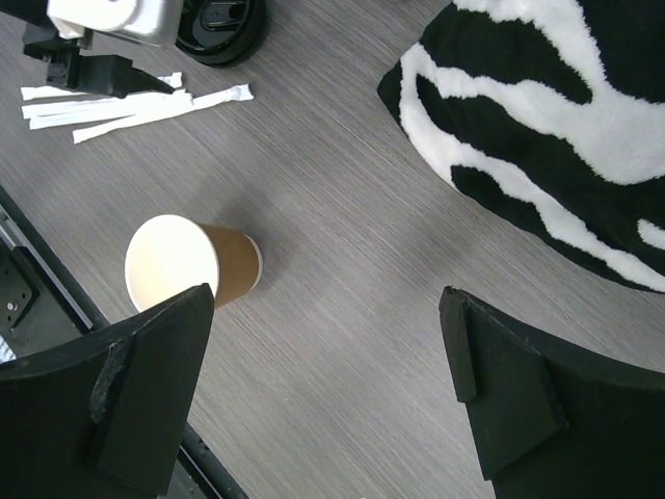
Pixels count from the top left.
the round black plastic lid located at (222, 31) or pixel (553, 70) farther away: round black plastic lid located at (222, 31)
depth margin pixel (474, 63) over the zebra-striped pillow located at (561, 125) (centimeters): 3.6
straight-line distance the round black plastic lid located at (222, 31) to the zebra-striped pillow located at (561, 125) (centimeters): 30.0
spatial distance pixel (439, 256) to pixel (553, 70) (centimeters): 16.1
pixel (91, 75) depth estimate (centimeters): 23.9
